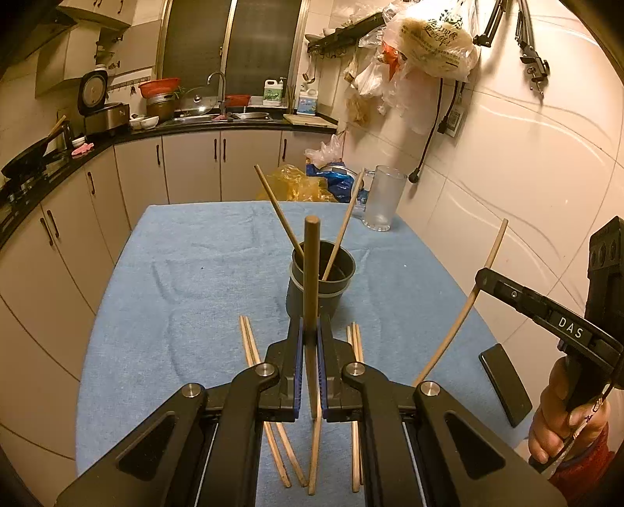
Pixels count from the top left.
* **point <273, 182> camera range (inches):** 32.0
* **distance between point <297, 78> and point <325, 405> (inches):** 77.7
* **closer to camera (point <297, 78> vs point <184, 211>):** point <184, 211>
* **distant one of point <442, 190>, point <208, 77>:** point <208, 77>
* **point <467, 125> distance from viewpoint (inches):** 19.3
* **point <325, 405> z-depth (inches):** 2.6
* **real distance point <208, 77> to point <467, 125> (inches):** 69.0
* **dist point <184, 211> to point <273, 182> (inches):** 15.1
